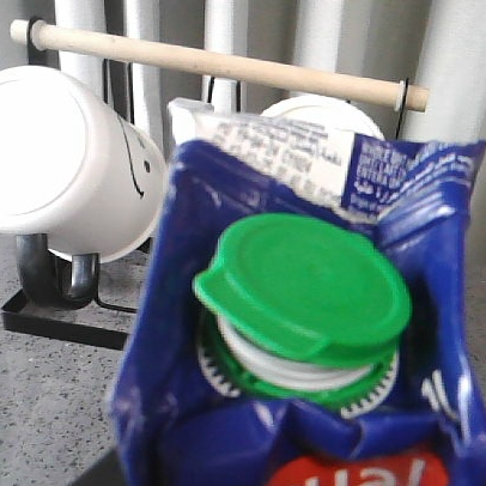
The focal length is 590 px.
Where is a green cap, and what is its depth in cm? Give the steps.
Position in the image: (304, 286)
Edges: (215, 256), (403, 327)
Size in pixels = sqrt((403 - 215)^2 + (327 - 256)^2) = 201 px
Physical size ≈ 2.7 cm
Depth = focal length * physical size / size in pixels = 590 * 2.7 / 201 = 7.9 cm
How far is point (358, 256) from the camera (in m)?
0.087
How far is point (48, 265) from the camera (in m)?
0.292
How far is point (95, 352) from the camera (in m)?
0.360
